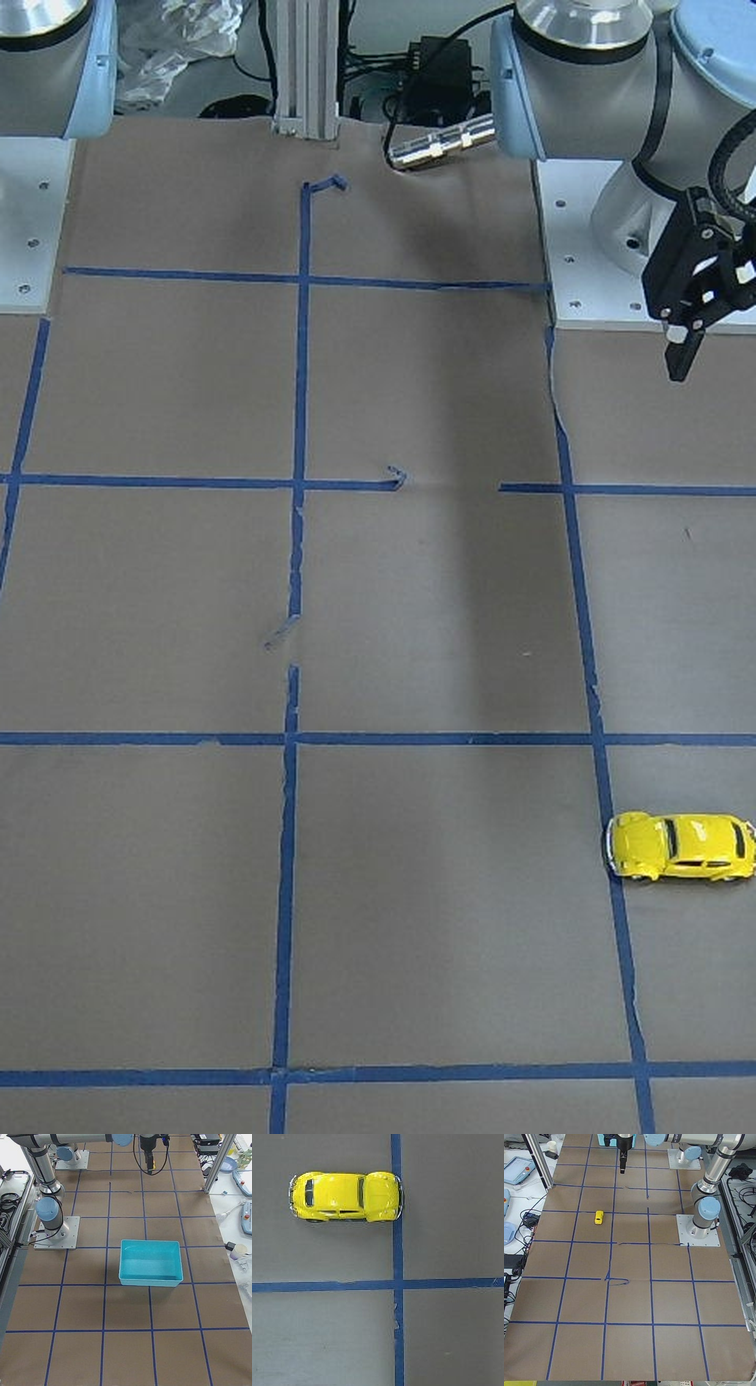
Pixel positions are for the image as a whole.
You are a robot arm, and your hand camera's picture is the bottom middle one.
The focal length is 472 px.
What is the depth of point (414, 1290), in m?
0.50
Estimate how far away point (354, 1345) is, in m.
0.50
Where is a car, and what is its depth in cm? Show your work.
Location: (346, 1196)
Edges: (289, 1198), (402, 1196)
Apparent size = √((402 − 289)² + (1198 − 1196)²) = 113 px
True size ≈ 11.1 cm
Depth = focal length × true size ÷ apparent size = 472 × 11.1 ÷ 113 = 46.4 cm
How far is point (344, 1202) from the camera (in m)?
0.45
